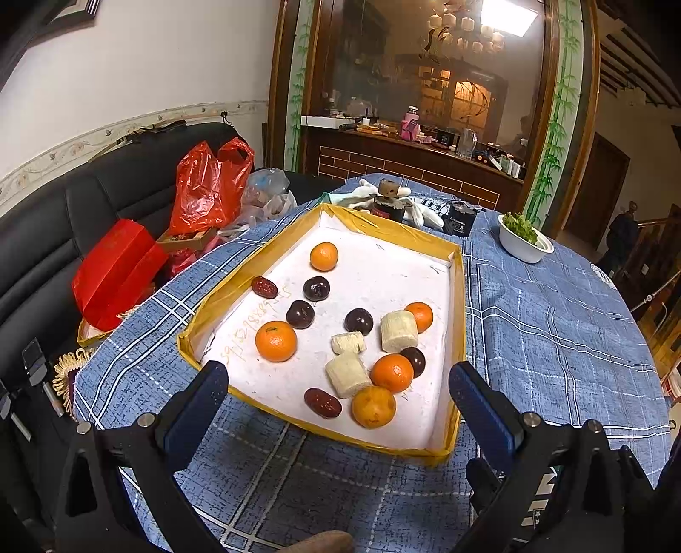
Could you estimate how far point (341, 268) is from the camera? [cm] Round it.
35 centimetres
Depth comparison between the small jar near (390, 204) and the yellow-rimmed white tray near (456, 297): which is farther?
the small jar
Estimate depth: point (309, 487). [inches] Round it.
6 inches
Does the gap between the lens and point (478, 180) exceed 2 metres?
no
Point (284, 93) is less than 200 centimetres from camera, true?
yes
